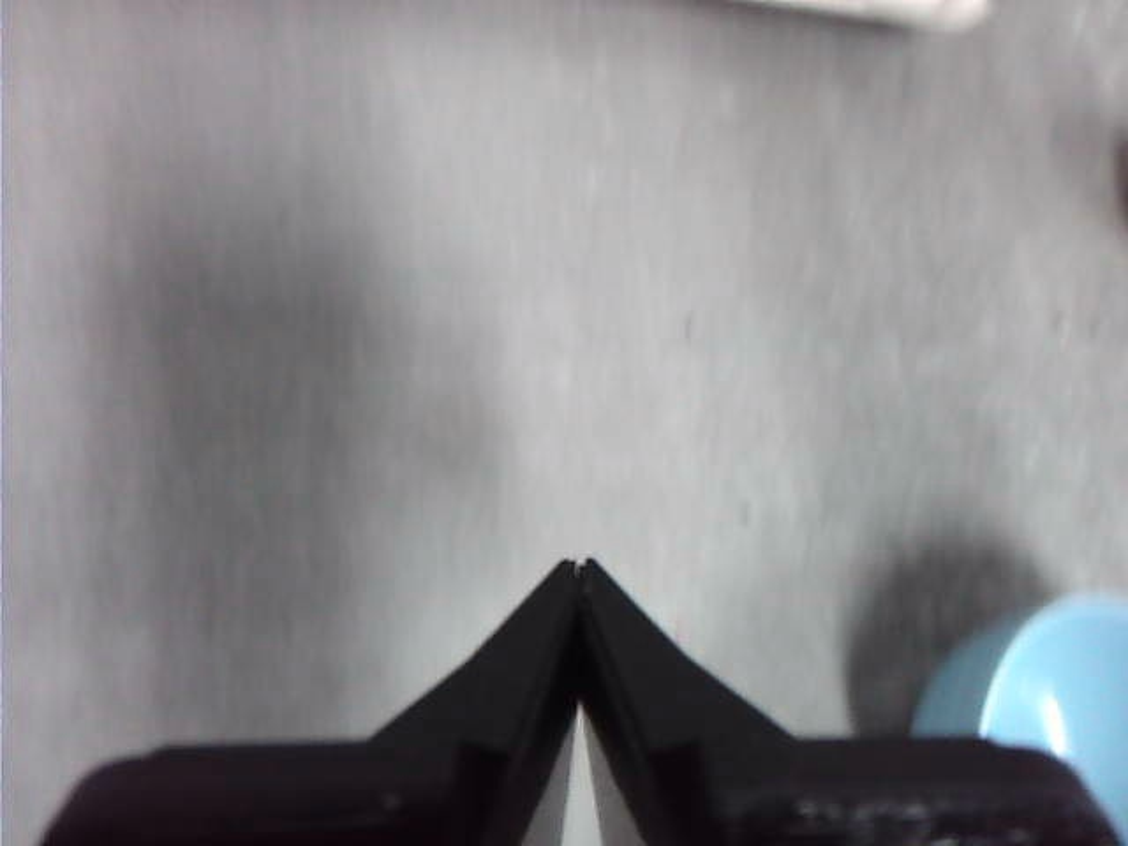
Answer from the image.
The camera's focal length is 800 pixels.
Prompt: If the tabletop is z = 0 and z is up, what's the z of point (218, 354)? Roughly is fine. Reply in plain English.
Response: Its height is 0 cm.

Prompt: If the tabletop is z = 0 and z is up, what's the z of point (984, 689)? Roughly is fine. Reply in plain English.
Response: It's 4 cm up.

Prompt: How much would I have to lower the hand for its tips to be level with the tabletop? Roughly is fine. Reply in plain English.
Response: The tips are 13 cm up.

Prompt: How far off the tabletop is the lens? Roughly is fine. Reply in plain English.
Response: The camera is at 25 cm.

